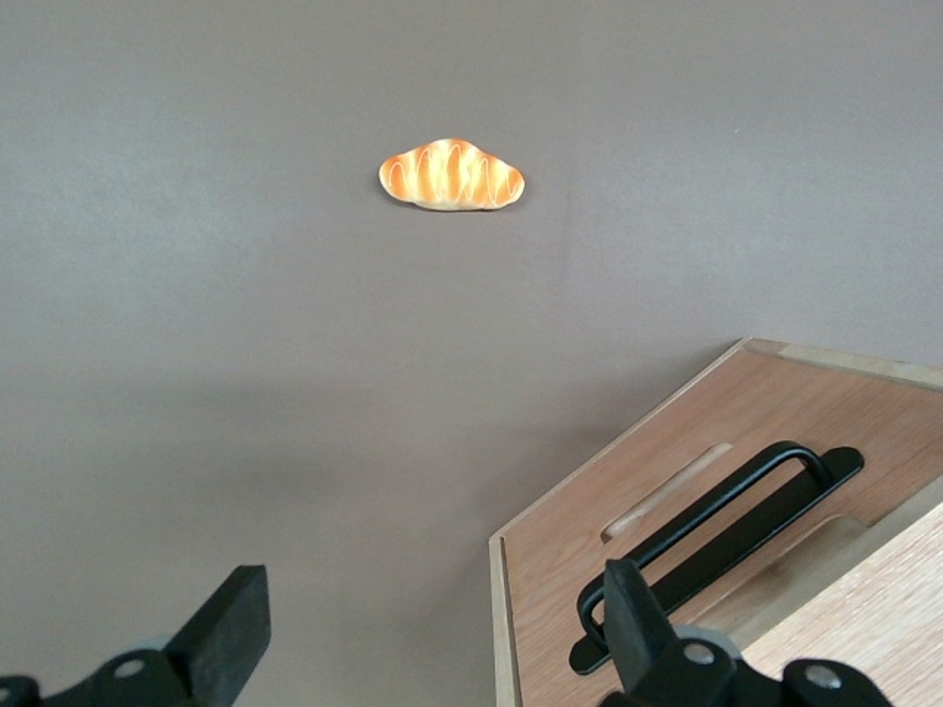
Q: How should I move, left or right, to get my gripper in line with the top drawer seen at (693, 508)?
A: right
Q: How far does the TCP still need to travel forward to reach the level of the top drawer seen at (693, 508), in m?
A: 0.156
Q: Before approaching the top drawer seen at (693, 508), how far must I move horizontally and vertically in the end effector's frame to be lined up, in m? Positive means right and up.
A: (0.138, -0.059)
